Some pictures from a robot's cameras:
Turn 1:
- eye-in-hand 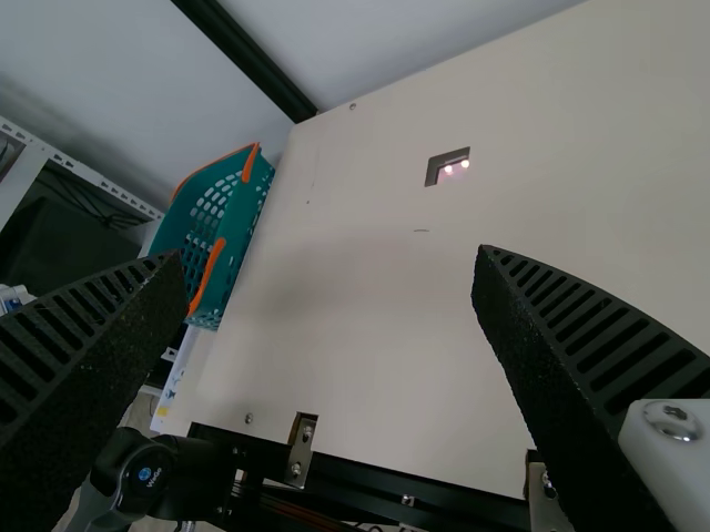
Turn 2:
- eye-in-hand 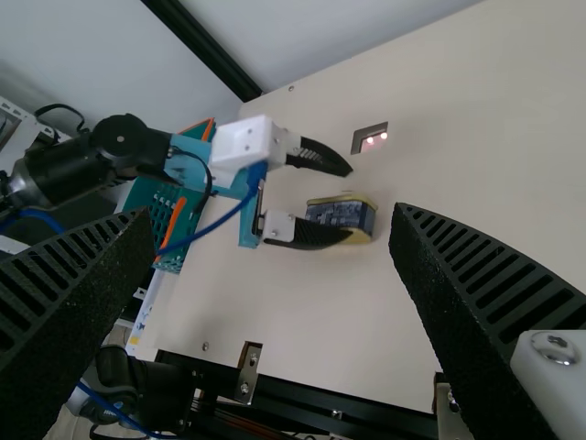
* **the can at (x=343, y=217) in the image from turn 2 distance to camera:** 46.0 cm
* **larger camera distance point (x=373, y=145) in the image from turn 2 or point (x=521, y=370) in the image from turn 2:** point (x=373, y=145) in the image from turn 2
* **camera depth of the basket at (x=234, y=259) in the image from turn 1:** 77.5 cm
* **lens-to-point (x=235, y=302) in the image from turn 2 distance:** 59.6 cm
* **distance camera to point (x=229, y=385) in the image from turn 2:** 52.8 cm
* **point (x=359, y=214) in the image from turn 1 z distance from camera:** 64.6 cm
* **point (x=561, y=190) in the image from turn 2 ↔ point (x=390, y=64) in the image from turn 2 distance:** 37.0 cm
